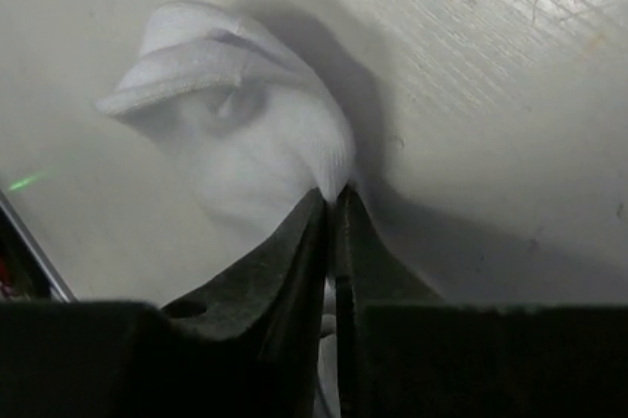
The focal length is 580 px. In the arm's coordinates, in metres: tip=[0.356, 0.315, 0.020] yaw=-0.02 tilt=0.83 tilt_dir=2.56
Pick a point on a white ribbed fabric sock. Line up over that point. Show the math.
White ribbed fabric sock: at (251, 126)
Spot straight below the gripper: (347, 193)
Gap right in the image ≈ -0.022 m
Gap up in the image ≈ 0.017 m
Image right, in the arm's axes = (cos(yaw), sin(yaw)) = (cos(-0.02), sin(-0.02)) = (1.000, -0.020)
Image up, in the arm's axes = (-sin(yaw), cos(yaw)) = (0.020, 1.000)
Move = gap right × image right + gap up × image up = -0.022 × (1.000, -0.020) + 0.017 × (0.020, 1.000) = (-0.022, 0.017) m
Target = tip + move = (0.356, 0.315) + (-0.022, 0.017) = (0.334, 0.332) m
Distance to move = √((-0.022)² + 0.017²) = 0.028 m
Lined up to begin with (within 0.02 m)? 0.028 ≥ 0.02, so no
